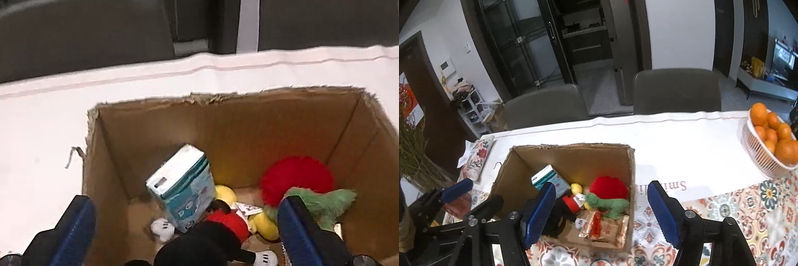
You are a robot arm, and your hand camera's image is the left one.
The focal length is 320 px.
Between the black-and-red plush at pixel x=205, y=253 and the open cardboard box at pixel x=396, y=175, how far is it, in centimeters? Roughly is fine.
roughly 17 centimeters
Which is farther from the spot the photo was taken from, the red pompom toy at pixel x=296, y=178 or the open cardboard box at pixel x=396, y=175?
the red pompom toy
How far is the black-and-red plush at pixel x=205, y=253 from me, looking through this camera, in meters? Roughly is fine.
roughly 0.24 meters
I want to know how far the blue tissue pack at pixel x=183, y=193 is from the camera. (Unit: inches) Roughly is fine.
roughly 10 inches
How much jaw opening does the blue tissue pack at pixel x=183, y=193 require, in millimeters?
roughly 53 millimeters
